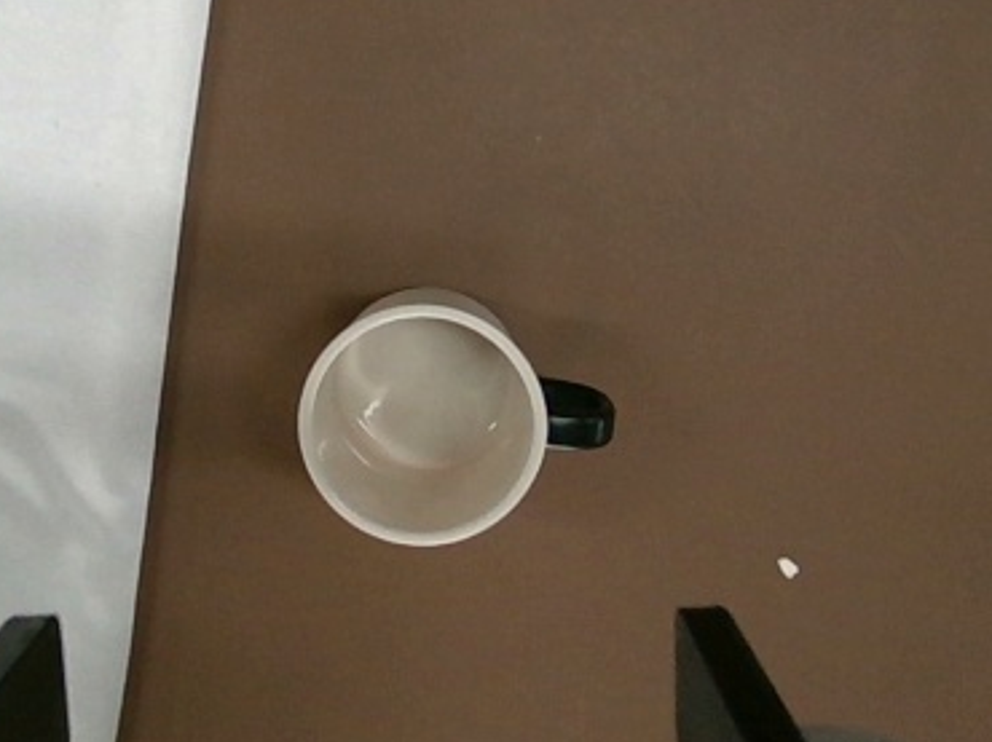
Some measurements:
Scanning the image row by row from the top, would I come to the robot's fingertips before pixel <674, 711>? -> yes
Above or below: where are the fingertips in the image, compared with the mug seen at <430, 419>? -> below
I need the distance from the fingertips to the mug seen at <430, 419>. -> ~318 mm
